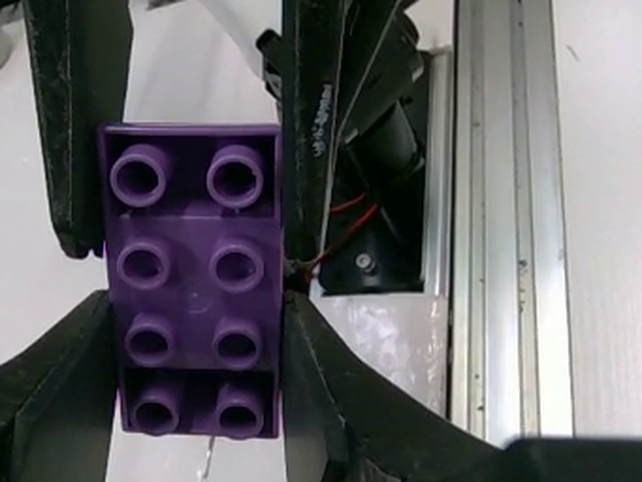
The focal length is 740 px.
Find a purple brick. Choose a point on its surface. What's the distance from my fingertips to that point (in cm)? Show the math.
Where the fingertips would meet: pixel (198, 308), depth ≈ 14.9 cm
Purple brick: pixel (192, 194), depth ≈ 12.6 cm
Ahead = object depth - fingertip depth = 12.6 - 14.9 = -2.3 cm
Right of the fingertips ≈ 0.0 cm
Down from the fingertips ≈ -2.2 cm
Distance = sqrt(ahead^2 + right^2 + down^2) = sqrt((-2.3)^2 + 0.0^2 + (-2.2)^2) = 3.2 cm
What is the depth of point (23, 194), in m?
0.71
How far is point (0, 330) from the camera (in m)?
0.63
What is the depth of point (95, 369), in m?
0.12
